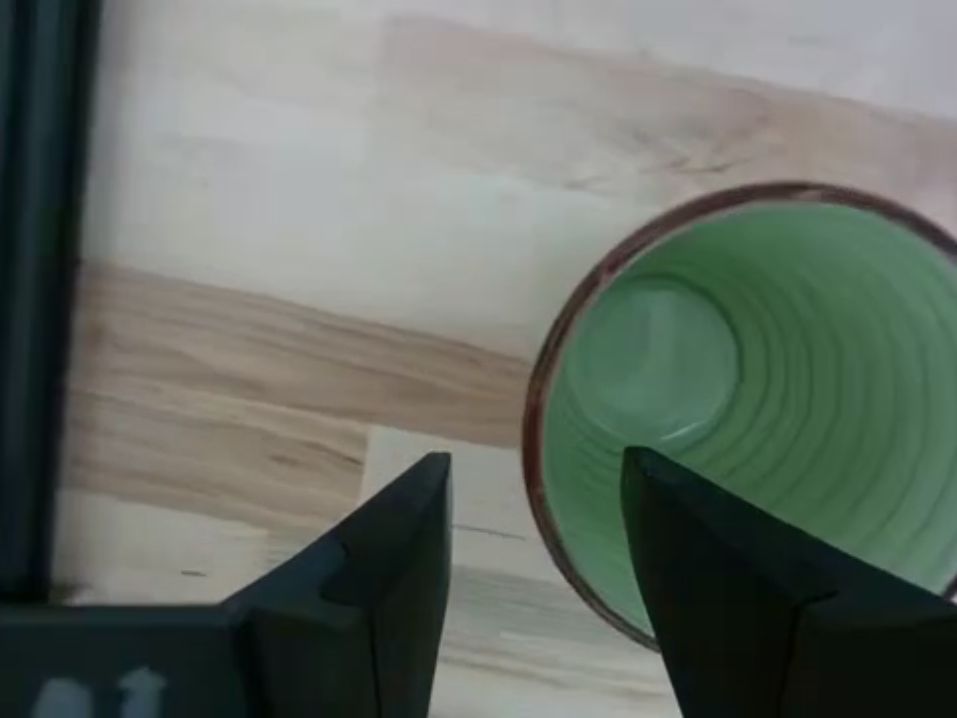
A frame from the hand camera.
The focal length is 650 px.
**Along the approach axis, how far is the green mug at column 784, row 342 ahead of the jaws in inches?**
Approx. 3 in.

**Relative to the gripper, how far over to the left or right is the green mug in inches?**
Right: 3 in.

